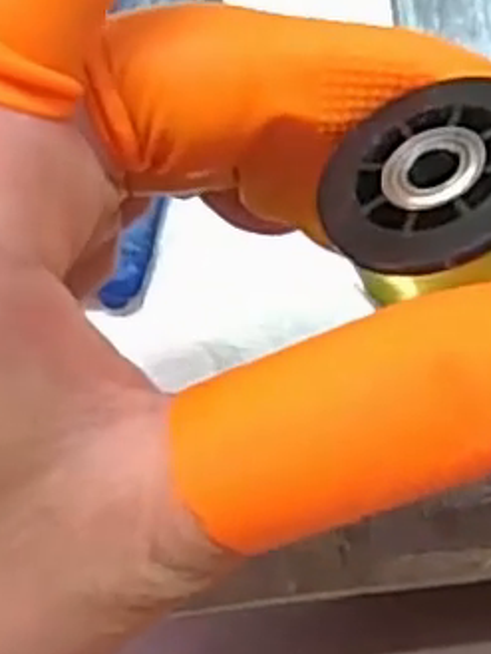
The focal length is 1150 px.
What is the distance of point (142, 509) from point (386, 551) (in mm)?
114

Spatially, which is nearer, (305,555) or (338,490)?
(338,490)

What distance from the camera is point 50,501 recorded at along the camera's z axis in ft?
0.40

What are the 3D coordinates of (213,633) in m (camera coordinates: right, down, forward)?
(-0.008, 0.078, 0.294)

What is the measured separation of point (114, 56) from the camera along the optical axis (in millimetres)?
129

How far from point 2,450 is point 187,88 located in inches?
1.79

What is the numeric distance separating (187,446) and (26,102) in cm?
3.9

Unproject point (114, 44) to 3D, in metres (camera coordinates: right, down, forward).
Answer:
(-0.015, -0.032, 0.130)

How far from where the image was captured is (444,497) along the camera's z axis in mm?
228

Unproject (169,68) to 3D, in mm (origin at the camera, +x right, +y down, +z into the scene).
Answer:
(-9, -29, 130)

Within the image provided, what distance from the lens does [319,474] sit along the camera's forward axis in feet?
0.39

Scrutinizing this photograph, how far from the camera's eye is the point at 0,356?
0.12 metres

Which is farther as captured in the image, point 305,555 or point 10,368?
point 305,555

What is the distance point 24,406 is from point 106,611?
0.081 ft

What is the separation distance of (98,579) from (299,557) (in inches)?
4.45

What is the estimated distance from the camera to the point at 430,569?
227 mm

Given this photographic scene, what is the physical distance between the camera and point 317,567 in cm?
23.0

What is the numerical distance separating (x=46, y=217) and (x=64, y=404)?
20mm

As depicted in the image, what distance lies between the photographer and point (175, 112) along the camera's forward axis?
0.13 meters

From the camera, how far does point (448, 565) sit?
0.745ft

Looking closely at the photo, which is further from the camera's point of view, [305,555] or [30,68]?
[305,555]
